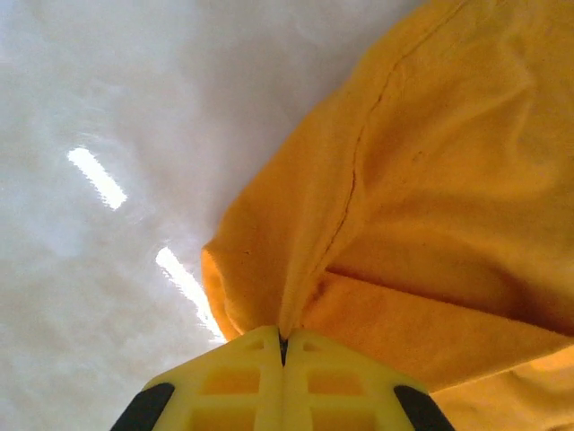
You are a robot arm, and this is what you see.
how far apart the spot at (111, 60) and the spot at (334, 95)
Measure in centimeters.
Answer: 6.8
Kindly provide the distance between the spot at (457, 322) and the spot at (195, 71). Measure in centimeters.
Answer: 12.1
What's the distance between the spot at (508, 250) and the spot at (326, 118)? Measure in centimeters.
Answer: 7.8
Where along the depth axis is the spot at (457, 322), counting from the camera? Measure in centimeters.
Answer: 12.3
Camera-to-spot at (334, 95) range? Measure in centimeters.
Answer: 11.1
